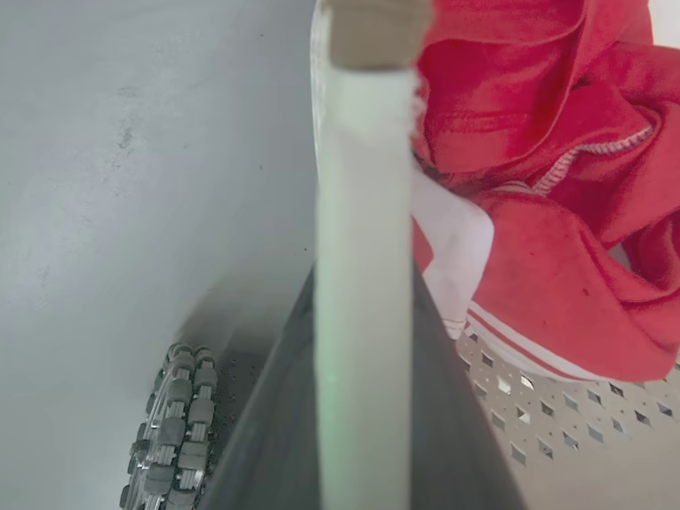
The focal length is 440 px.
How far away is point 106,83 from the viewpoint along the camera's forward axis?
32.4 cm

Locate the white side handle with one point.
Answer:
[365, 180]

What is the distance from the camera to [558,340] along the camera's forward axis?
16.0cm

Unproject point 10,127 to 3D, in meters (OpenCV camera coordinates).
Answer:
(-0.250, -0.097, 0.339)

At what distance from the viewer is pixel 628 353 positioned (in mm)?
155

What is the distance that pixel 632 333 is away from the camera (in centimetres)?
15.3

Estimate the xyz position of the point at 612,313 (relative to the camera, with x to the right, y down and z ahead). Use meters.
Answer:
(0.099, 0.021, 0.152)

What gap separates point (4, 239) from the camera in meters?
0.348

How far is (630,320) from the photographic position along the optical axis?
0.154m

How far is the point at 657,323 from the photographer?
0.155 meters

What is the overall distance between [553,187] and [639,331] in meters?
0.062

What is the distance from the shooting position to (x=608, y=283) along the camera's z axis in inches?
6.05
